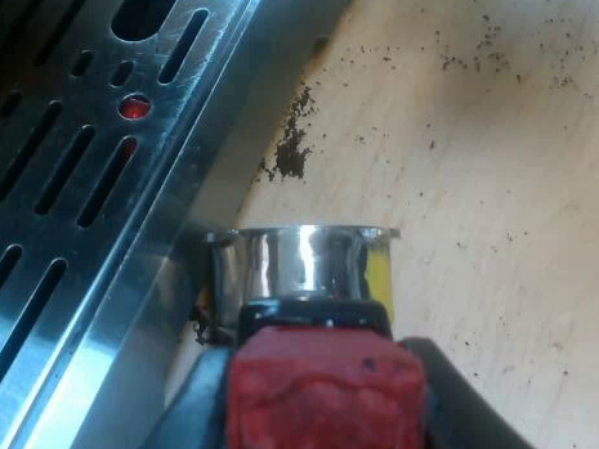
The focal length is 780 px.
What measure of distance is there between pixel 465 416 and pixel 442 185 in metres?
0.23

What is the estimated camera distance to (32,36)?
288mm

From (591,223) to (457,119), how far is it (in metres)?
0.07

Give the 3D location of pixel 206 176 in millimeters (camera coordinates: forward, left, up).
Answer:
(260, 31, 16)

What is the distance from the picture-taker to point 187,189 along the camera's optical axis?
0.838 ft

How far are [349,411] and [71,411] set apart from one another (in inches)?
5.93

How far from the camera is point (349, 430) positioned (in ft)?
0.29

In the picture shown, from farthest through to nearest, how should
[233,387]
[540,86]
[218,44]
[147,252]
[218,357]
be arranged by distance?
[540,86] > [218,44] > [147,252] > [218,357] > [233,387]

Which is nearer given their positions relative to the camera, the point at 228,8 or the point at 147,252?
the point at 147,252

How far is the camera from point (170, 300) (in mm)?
251

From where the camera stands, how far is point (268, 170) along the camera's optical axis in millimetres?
322

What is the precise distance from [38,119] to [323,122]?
0.12m

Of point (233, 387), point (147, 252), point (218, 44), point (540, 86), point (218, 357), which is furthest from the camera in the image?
point (540, 86)

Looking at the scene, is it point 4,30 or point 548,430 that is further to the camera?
point 4,30

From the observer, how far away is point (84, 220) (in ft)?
0.81

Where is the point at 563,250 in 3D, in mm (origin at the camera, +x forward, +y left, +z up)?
(296, -99, -10)

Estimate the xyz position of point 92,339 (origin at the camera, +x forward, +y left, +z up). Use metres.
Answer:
(0.228, 0.061, -0.034)

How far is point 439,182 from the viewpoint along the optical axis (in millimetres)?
315

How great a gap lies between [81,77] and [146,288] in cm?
8.7

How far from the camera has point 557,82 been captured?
336 millimetres

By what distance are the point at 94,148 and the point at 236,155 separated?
0.160 ft

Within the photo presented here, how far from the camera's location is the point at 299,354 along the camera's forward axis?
0.09 metres

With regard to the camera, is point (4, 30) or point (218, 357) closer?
point (218, 357)
